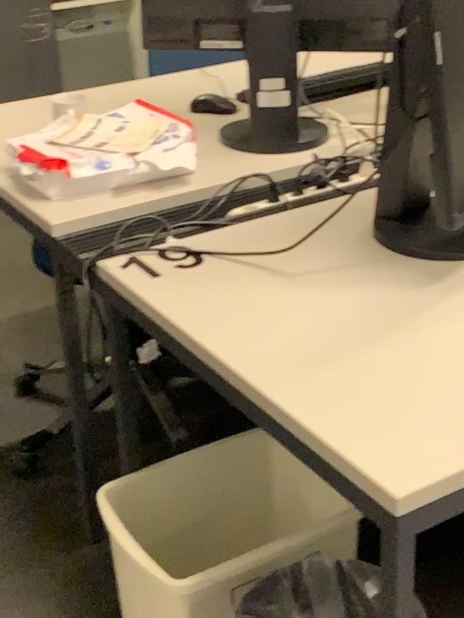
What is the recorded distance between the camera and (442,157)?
64.8 inches

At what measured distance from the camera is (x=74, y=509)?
7.94 ft

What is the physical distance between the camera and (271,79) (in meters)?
2.28

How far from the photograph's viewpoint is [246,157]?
2297mm

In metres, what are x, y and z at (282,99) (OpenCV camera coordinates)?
(0.11, -0.47, 2.43)

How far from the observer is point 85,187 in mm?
2095

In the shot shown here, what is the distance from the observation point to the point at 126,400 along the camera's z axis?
2287mm

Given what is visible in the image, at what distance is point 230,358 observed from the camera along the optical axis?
152cm

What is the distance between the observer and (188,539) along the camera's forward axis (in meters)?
2.04

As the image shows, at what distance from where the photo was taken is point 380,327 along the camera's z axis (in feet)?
5.25

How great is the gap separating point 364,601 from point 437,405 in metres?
0.54

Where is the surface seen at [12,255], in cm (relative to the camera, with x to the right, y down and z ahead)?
(-73, -18, 367)

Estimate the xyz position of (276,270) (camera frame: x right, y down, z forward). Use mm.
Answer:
(73, -63, 1788)
